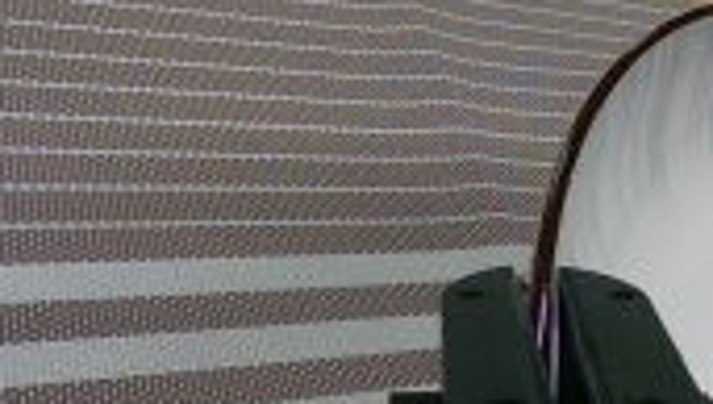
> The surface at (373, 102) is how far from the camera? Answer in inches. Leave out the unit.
12.6
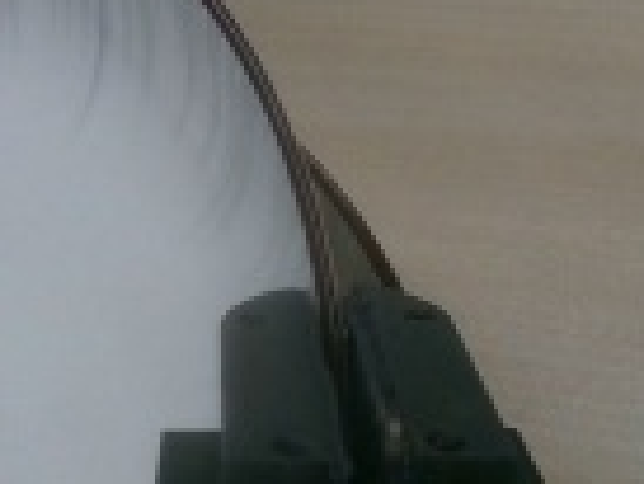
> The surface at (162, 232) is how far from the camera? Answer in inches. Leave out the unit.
6.3
